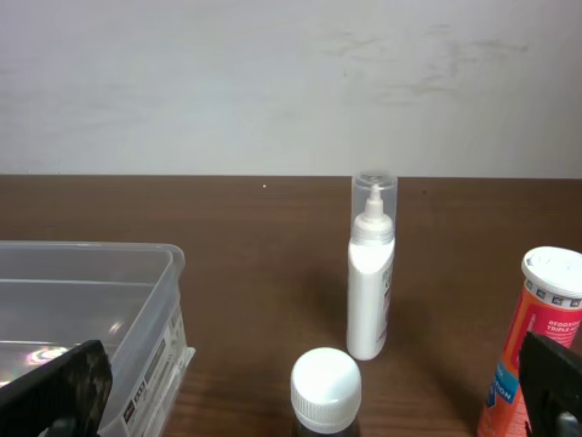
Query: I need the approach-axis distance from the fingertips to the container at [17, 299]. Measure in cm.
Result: About 19 cm
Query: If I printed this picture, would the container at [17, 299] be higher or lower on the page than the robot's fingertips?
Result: Higher
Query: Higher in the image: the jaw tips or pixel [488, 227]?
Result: Pixel [488, 227]
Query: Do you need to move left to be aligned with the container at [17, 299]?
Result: Yes
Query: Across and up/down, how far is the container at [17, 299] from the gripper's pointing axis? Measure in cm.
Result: Left by 23 cm / down by 12 cm
